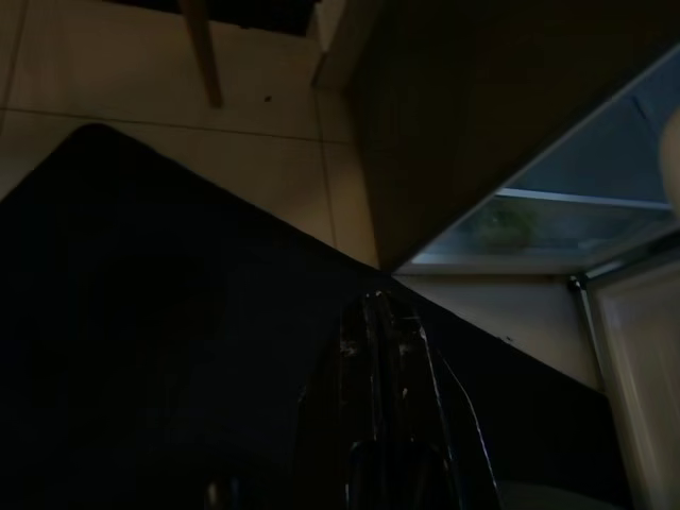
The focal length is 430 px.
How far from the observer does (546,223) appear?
0.82 metres

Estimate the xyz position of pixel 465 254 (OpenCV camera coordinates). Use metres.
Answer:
(0.239, 0.001, 0.855)

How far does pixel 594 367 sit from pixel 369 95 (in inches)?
31.12

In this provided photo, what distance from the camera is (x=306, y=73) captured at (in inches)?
40.50

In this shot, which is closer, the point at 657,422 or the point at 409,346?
the point at 409,346

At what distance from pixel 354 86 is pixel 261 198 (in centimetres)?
34.0

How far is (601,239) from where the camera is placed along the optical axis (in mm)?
929

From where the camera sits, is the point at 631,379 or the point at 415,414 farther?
the point at 631,379

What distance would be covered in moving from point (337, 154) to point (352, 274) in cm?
28.6

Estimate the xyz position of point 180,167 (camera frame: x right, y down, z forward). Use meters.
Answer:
(-0.323, -0.169, 0.843)

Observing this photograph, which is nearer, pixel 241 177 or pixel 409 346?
pixel 409 346

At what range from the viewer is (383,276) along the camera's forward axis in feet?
2.88

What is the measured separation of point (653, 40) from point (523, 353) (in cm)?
67.6

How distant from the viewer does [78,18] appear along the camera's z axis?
0.90 meters

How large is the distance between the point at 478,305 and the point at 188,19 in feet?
2.59

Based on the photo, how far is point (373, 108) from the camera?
2.910ft

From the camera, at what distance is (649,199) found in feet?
2.76

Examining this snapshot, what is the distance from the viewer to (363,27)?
88.2 cm

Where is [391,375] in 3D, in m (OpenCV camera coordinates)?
(0.008, 0.022, 0.076)

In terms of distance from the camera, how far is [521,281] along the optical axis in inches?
39.66

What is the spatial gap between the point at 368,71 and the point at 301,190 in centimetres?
28.8
